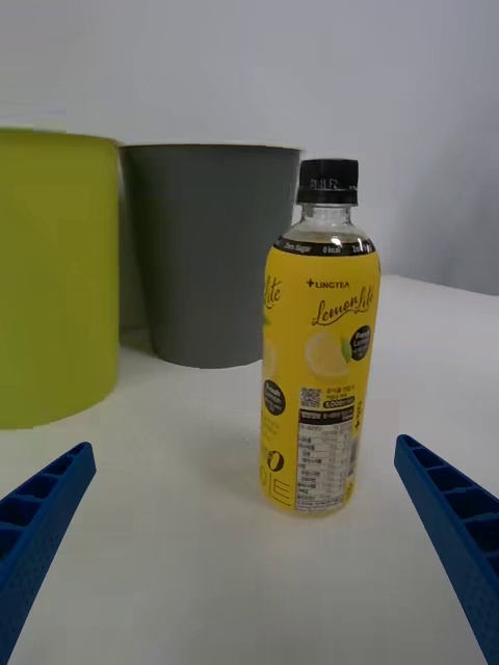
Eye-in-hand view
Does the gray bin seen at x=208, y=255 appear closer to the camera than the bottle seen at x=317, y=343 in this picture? Nope.
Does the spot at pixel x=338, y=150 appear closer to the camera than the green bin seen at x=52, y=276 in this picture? Nope.
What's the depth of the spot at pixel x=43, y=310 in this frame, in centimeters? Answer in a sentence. In camera coordinates, the spot at pixel x=43, y=310 has a depth of 32 centimeters.
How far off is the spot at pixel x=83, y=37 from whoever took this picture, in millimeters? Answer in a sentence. The distance from the camera to the spot at pixel x=83, y=37 is 434 millimeters.
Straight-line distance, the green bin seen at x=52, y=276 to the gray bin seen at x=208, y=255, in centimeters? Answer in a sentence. Measured in 3D, the distance from the green bin seen at x=52, y=276 to the gray bin seen at x=208, y=255 is 15 centimeters.
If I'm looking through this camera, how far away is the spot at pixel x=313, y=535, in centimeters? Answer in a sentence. In this image, the depth of the spot at pixel x=313, y=535 is roughly 24 centimeters.
